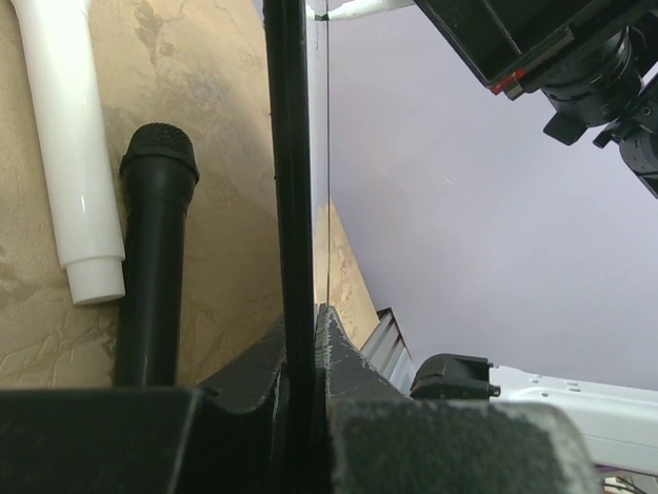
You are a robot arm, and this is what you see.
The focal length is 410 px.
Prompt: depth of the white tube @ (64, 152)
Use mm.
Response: 220 mm, roughly.

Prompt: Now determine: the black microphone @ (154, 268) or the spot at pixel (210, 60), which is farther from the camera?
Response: Probably the spot at pixel (210, 60).

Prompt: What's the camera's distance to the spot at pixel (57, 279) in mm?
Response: The depth is 217 mm.

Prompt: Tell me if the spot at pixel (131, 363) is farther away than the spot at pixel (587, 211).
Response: Nope.

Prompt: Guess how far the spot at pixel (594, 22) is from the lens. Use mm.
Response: Estimated at 214 mm.

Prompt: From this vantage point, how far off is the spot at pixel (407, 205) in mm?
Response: 644 mm.

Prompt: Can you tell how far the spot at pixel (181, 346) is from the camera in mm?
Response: The depth is 275 mm.

